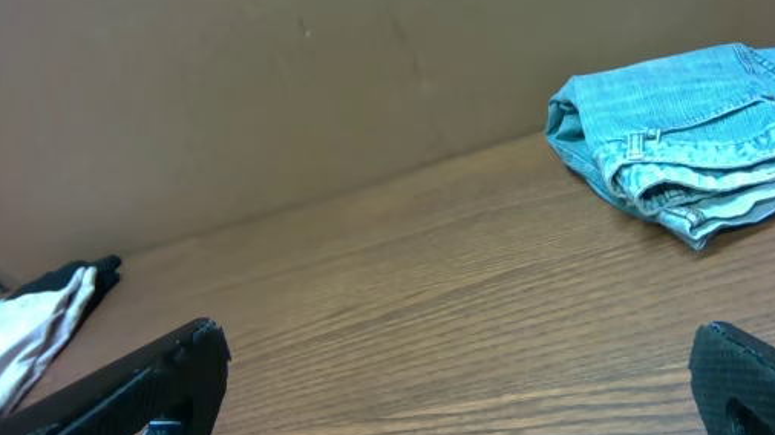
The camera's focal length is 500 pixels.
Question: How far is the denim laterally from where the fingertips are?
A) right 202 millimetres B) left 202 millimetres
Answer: A)

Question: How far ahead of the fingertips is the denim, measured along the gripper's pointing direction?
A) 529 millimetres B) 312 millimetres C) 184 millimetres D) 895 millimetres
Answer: B)

